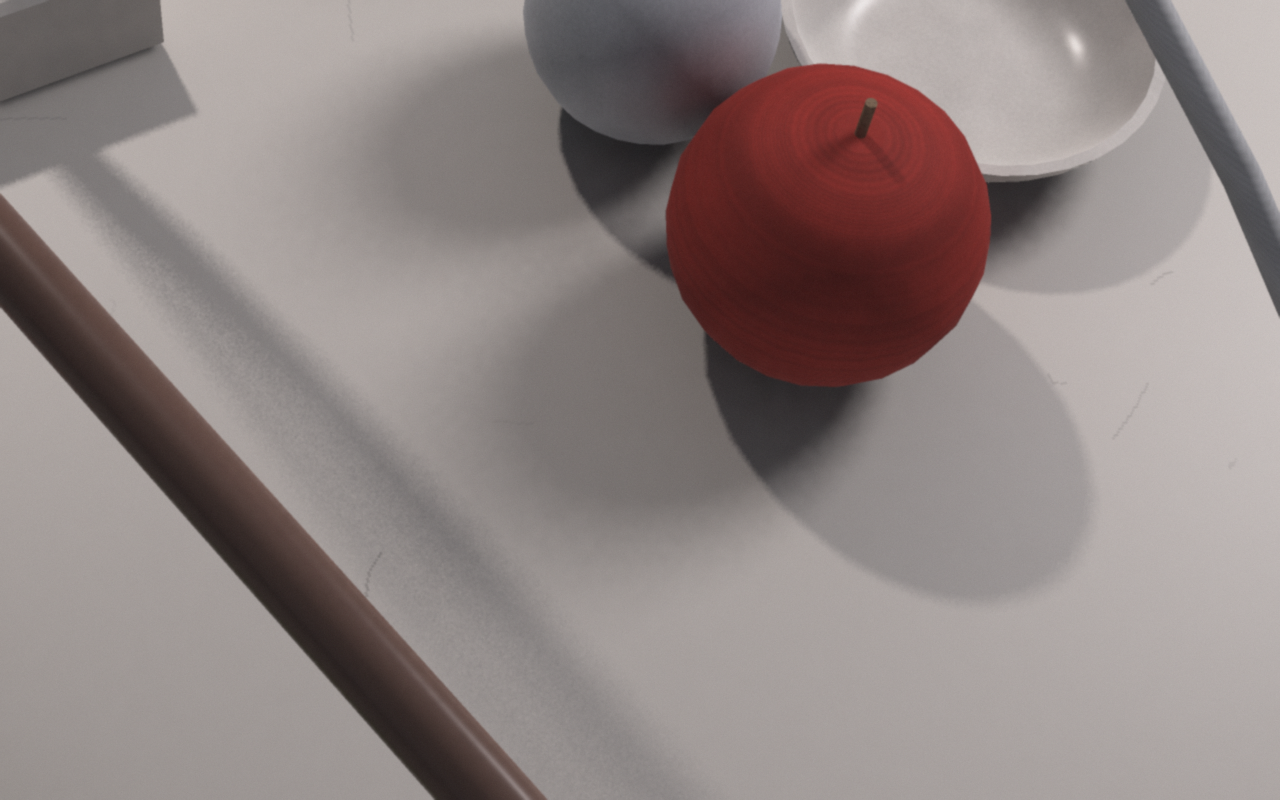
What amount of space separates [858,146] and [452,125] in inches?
4.57

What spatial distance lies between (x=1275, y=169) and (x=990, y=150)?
0.077m

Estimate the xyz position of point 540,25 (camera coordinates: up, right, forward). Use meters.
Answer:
(0.085, -0.023, 0.475)

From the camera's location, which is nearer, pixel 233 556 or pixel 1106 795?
pixel 233 556

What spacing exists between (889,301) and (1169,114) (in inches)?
5.64

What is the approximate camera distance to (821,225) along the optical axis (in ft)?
1.403

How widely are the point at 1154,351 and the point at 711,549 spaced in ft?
0.405

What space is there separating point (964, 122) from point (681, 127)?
0.269ft

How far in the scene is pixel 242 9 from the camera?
514mm

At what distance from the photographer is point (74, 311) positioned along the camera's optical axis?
0.712ft

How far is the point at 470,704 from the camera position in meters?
0.428

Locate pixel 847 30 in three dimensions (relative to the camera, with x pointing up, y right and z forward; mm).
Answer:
(94, 53, 530)

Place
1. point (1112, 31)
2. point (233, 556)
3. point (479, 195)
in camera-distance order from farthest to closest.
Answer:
point (1112, 31), point (479, 195), point (233, 556)

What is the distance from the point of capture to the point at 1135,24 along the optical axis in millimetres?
526

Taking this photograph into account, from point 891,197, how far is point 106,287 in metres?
0.176

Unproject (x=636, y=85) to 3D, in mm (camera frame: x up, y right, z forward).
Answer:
(70, -1, 468)

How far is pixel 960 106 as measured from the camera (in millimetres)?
523

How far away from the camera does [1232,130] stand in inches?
8.52

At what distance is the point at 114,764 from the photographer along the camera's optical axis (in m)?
0.412

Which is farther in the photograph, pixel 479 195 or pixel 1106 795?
pixel 479 195

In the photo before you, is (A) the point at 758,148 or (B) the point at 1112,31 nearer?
(A) the point at 758,148

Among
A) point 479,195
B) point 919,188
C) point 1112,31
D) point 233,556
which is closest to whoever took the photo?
point 233,556

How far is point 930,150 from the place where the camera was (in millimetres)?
437
